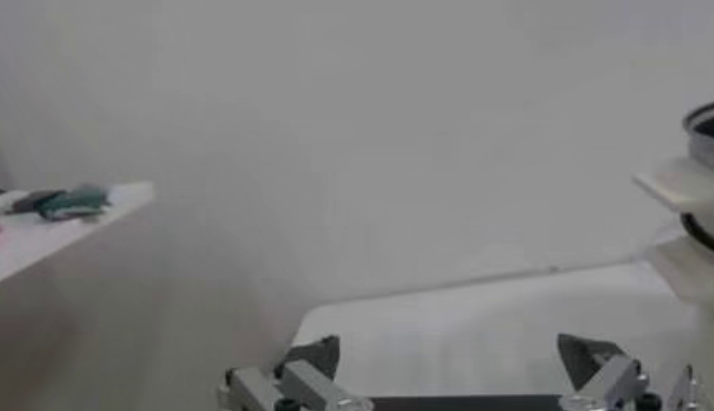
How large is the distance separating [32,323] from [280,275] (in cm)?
35.8

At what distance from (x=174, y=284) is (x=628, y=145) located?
23.94 inches

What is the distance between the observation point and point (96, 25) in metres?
0.67

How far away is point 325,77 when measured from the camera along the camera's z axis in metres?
0.65

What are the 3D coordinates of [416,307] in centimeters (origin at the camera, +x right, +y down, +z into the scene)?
(7.4, 12.5, 66.2)

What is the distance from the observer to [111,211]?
52.8 cm

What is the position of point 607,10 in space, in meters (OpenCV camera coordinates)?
(0.281, -0.219, 0.585)

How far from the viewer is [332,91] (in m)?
0.65

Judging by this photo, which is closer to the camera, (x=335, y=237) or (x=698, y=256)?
(x=698, y=256)

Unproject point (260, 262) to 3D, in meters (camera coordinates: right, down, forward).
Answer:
(-0.123, 0.075, 0.728)

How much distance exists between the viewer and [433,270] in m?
0.70

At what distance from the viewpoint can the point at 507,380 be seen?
486 mm

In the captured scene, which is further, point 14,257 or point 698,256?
point 14,257

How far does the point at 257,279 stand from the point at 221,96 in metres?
0.24

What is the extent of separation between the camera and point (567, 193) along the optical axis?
0.65 metres

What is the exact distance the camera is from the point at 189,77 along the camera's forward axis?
26.32 inches

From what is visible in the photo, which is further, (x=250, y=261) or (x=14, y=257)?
(x=250, y=261)

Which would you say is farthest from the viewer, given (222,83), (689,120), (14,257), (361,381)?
(222,83)

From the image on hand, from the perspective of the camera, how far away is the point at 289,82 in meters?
0.66

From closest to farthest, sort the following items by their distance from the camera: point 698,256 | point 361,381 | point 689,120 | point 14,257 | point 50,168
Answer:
point 698,256 < point 689,120 < point 14,257 < point 361,381 < point 50,168

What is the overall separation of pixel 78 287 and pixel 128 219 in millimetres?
127

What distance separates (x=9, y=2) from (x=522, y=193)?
0.64m

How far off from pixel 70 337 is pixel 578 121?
2.414 feet
